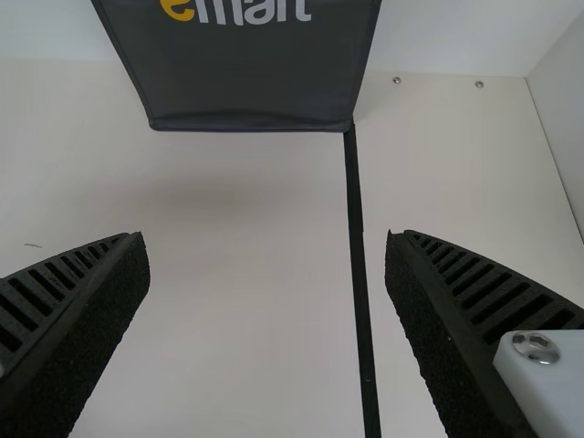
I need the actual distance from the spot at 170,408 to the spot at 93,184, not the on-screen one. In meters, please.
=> 0.304
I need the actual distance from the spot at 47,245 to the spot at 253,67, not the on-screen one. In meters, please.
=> 0.337
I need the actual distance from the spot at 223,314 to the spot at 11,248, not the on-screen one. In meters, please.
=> 0.280
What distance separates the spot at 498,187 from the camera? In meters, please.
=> 0.513
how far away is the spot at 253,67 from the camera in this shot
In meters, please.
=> 0.418
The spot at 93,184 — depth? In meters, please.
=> 0.484
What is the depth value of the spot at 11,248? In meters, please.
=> 0.442
